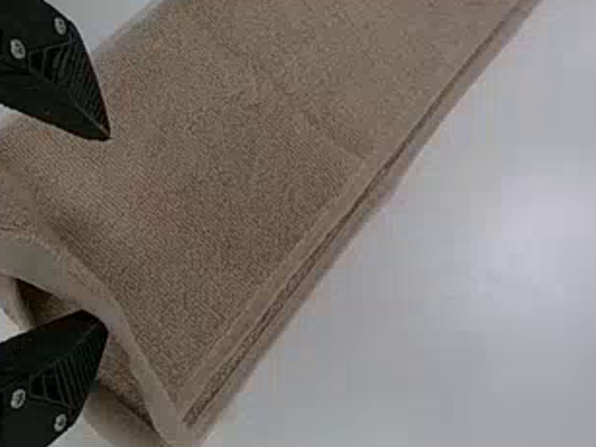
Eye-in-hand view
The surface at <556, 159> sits 31.9 cm from the camera.
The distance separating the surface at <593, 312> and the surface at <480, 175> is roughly 11.7 cm.
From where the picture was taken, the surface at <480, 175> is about 30.4 cm away.
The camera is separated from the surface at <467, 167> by 30.5 cm.
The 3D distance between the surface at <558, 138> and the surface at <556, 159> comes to 1.8 cm.
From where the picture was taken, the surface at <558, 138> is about 32.5 cm away.
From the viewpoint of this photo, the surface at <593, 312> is 29.5 cm away.
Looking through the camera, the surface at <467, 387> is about 26.0 cm away.
